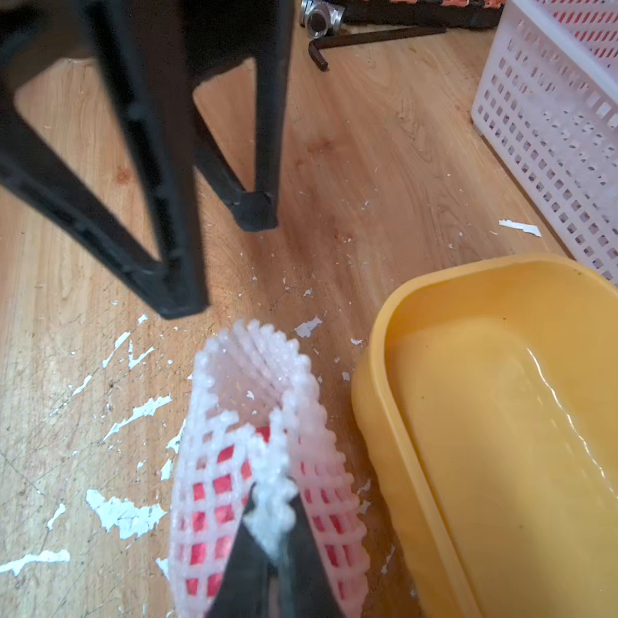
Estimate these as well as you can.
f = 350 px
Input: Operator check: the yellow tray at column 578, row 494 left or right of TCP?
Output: Right
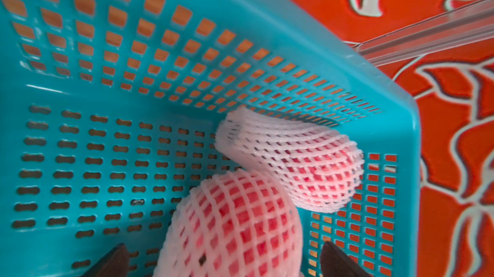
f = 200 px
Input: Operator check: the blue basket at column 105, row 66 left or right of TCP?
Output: Left
